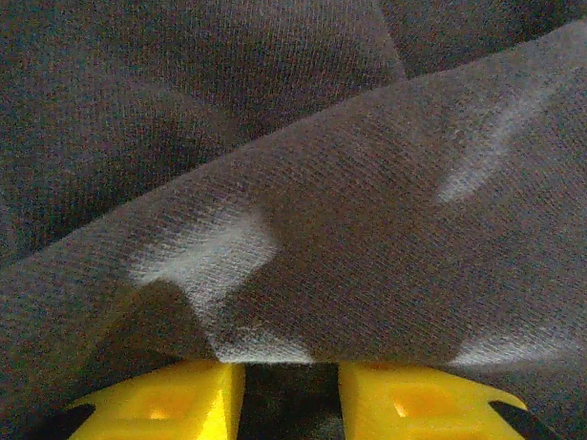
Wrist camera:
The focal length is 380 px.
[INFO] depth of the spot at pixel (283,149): 0.070m
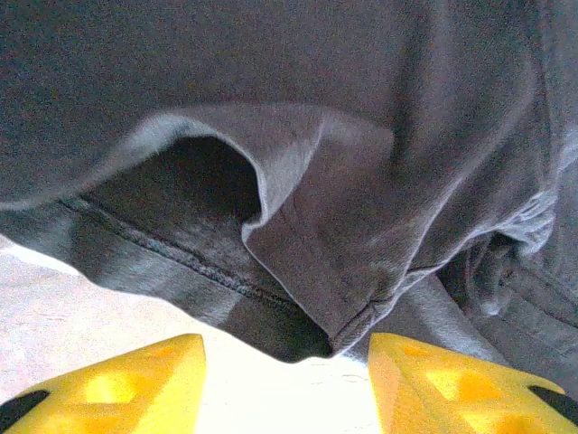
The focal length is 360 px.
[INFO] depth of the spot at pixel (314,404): 0.182m
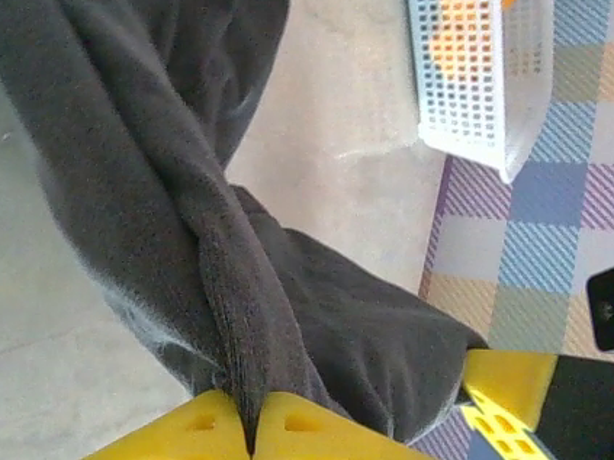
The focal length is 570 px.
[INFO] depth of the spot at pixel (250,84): 0.357m
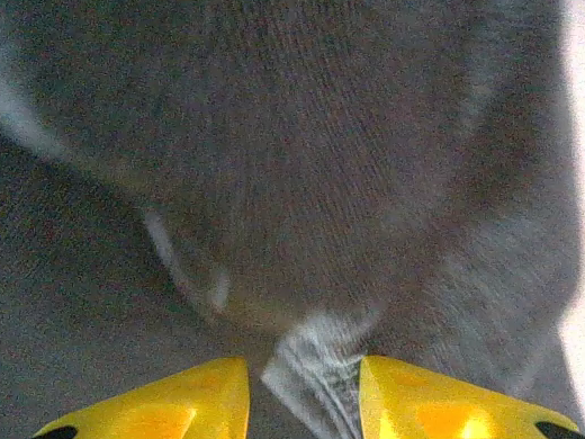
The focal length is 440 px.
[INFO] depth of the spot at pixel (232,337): 0.105m
